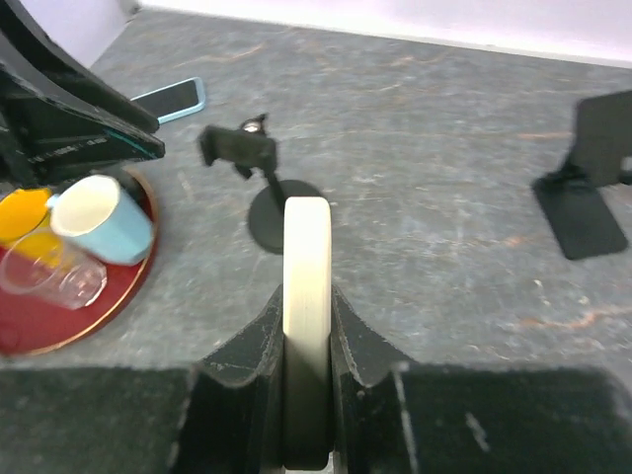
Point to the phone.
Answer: x=306, y=286
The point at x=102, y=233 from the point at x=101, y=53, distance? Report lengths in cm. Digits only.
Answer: 57.3
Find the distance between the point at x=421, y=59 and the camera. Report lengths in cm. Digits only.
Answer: 63.5
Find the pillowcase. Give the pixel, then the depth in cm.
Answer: Pillowcase not visible
